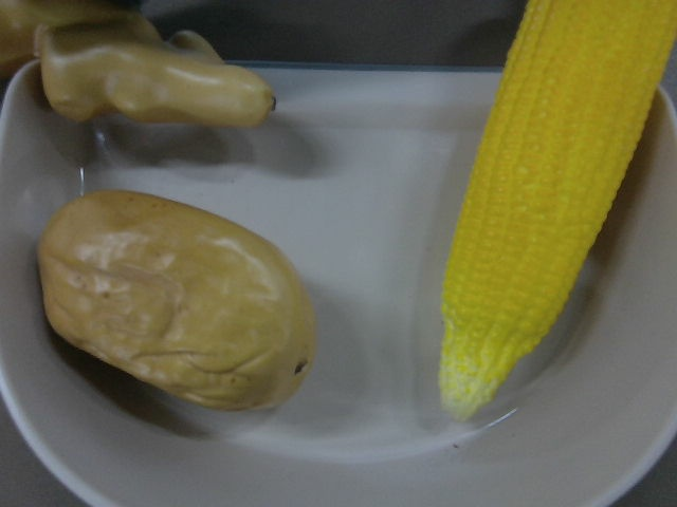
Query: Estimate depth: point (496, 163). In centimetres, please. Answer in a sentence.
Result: It's about 16.3 centimeters away.
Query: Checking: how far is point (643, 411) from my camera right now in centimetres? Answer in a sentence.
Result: Its depth is about 13.6 centimeters.
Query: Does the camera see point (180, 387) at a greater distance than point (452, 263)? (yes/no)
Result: No.
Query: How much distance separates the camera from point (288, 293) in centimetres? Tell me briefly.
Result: Estimated at 14.0 centimeters.
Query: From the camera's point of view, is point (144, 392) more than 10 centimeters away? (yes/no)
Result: Yes.
